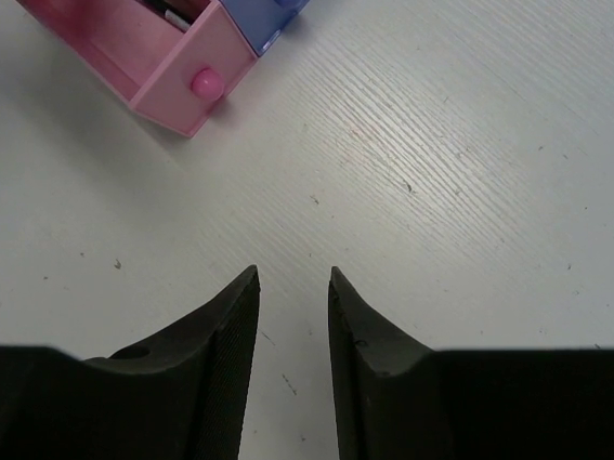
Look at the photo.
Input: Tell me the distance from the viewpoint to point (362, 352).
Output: 7.7 cm.
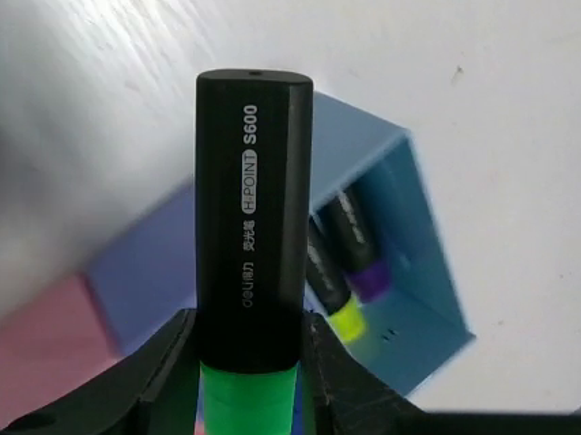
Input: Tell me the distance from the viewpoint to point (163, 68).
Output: 23.7 cm.
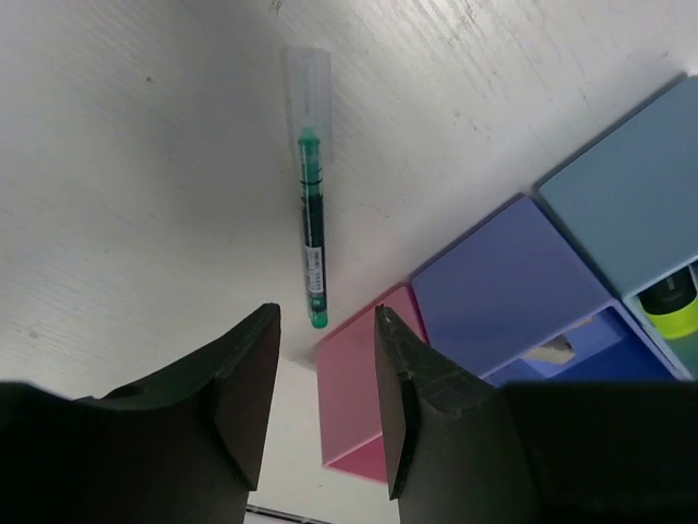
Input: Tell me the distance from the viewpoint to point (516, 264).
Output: 18.2 cm.
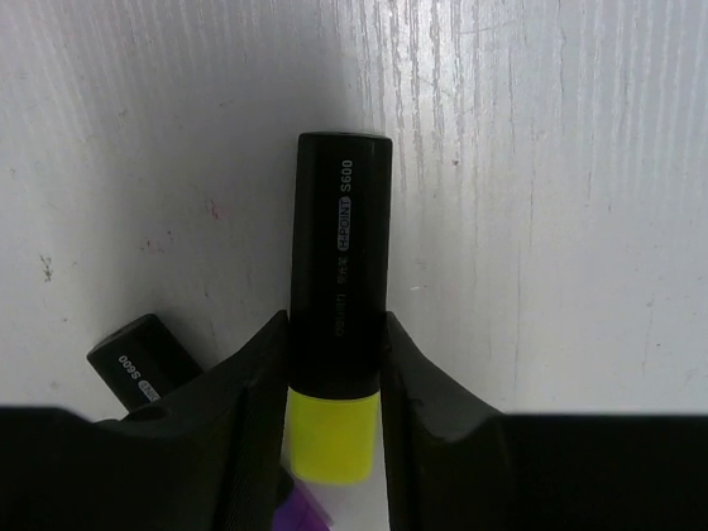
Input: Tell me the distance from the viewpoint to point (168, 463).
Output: 4.9 cm.
